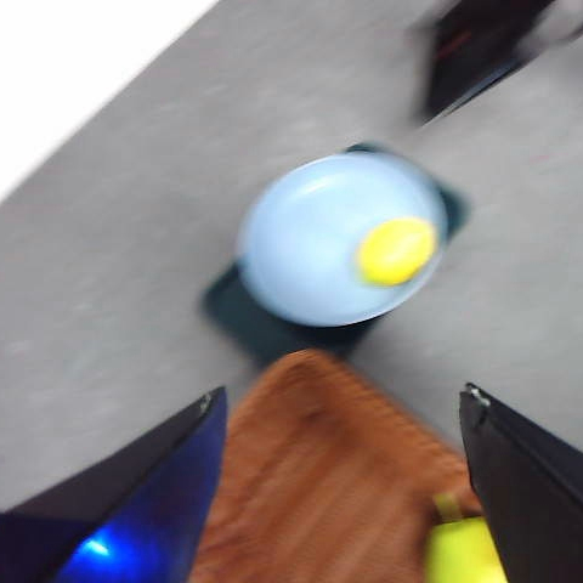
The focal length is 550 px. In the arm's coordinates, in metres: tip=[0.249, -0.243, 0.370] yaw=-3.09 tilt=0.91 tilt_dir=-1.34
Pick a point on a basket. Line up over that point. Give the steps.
Basket: at (322, 486)
Going straight down, the gripper lands at: (441, 540)
Error right in the picture ≈ -0.100 m
Error up in the picture ≈ 0.051 m
Picture right, in the arm's axes = (cos(yaw), sin(yaw)) = (cos(-3.09), sin(-3.09)) = (-0.999, -0.052)
Picture up, in the arm's axes = (-sin(yaw), cos(yaw)) = (0.052, -0.999)
Move = error right * picture right + error up * picture up = -0.100 * (-0.999, -0.052) + 0.051 * (0.052, -0.999) = (0.103, -0.046) m
New position = tip + move = (0.249, -0.243) + (0.103, -0.046) = (0.352, -0.289) m
Length of the move = sqrt(0.103^2 + (-0.046)^2) = 0.113 m
Lined up to begin with (within 0.02 m)? 0.113 >= 0.02, so no
